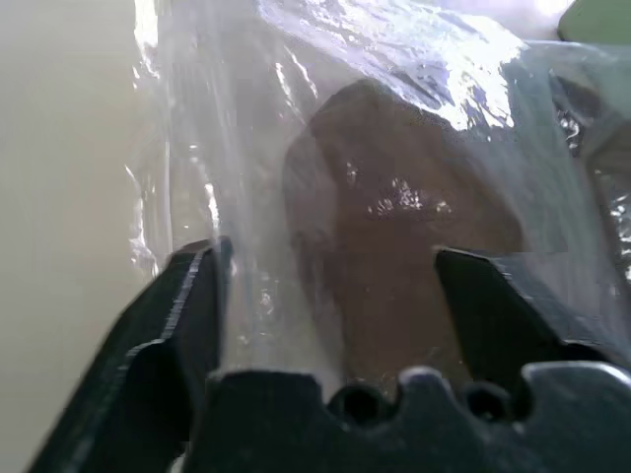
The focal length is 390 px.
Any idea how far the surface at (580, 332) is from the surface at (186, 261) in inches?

A string stretched from the surface at (580, 332) to the surface at (186, 261) would measure 3 in.

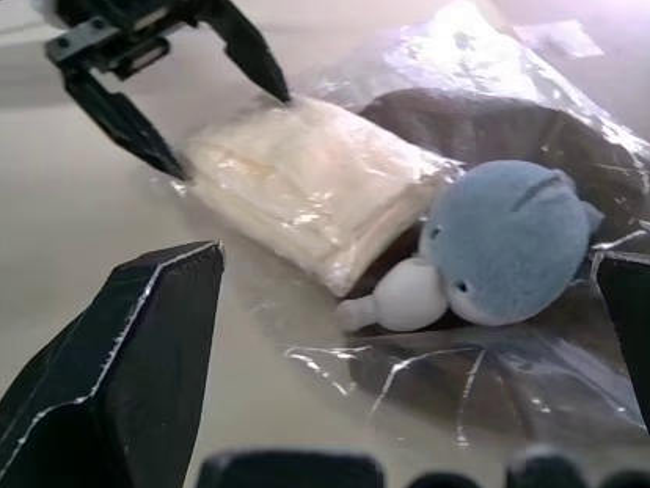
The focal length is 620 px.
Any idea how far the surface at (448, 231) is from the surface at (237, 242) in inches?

A string stretched from the surface at (448, 231) to the surface at (237, 242) would measure 4 in.

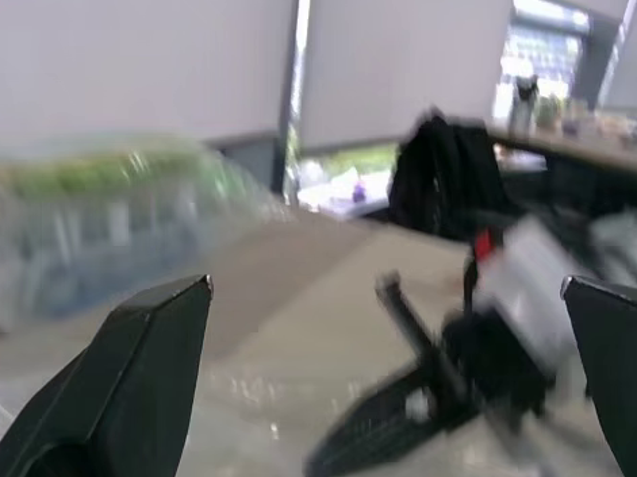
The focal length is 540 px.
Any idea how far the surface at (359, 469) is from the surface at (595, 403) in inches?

A string stretched from the surface at (359, 469) to the surface at (595, 403) would measure 6 in.

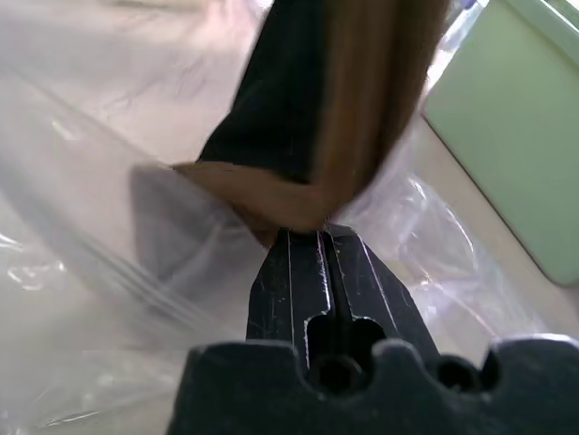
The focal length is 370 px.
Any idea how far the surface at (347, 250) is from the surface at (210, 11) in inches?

A string stretched from the surface at (347, 250) to the surface at (210, 11) would measure 12 in.

